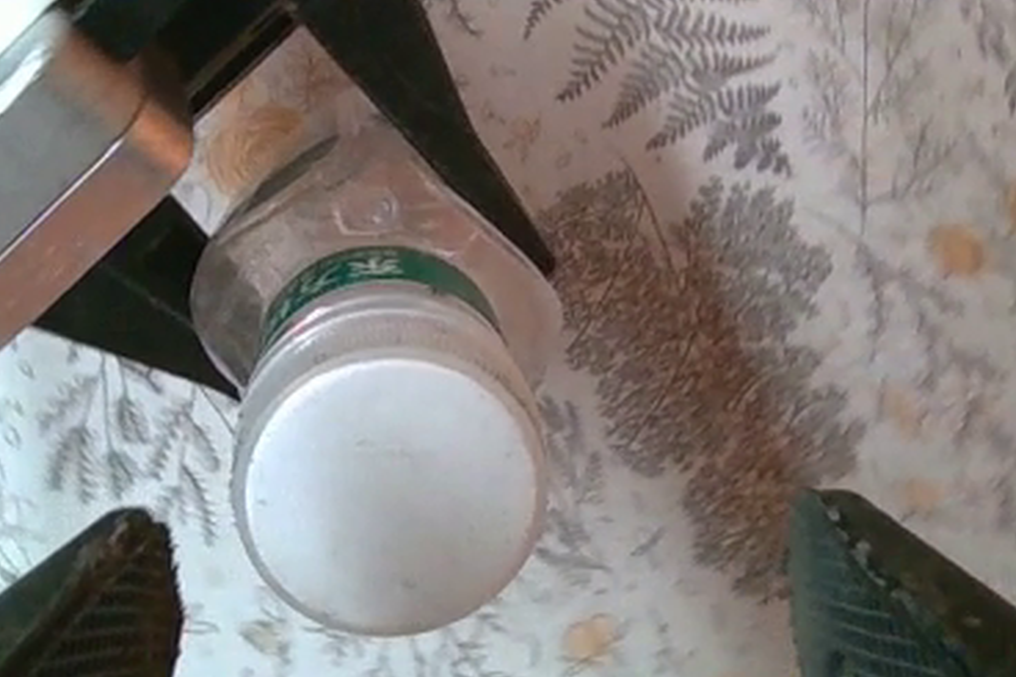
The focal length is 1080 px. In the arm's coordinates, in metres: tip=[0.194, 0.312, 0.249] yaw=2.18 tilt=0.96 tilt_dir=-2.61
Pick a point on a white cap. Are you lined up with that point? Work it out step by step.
White cap: pixel (387, 482)
Where the gripper would land if it went straight down: (451, 603)
Gap right in the image ~ -0.008 m
Gap up in the image ~ 0.013 m
Image right, in the arm's axes = (cos(yaw), sin(yaw)) = (cos(2.18), sin(2.18)) = (-0.572, 0.820)
Image up, in the arm's axes = (-sin(yaw), cos(yaw)) = (-0.820, -0.572)
Move = gap right * image right + gap up * image up = -0.008 * (-0.572, 0.820) + 0.013 * (-0.820, -0.572) = (-0.006, -0.014) m
Target = tip + move = (0.194, 0.312) + (-0.006, -0.014) = (0.188, 0.298) m
Length of the move = sqrt((-0.006)**2 + (-0.014)**2) = 0.015 m
Lined up (within 0.02 m)? 0.015 < 0.02, so yes
